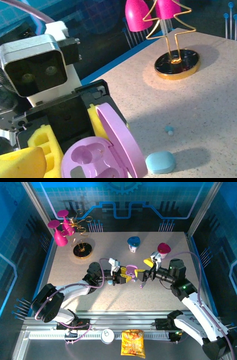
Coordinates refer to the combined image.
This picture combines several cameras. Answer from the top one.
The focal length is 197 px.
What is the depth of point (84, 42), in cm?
78.1
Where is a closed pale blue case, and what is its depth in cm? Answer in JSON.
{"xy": [160, 163], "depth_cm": 39.3}
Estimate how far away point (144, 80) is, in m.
0.671
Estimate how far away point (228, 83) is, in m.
0.543
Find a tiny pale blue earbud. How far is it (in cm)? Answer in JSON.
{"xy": [168, 131], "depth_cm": 46.7}
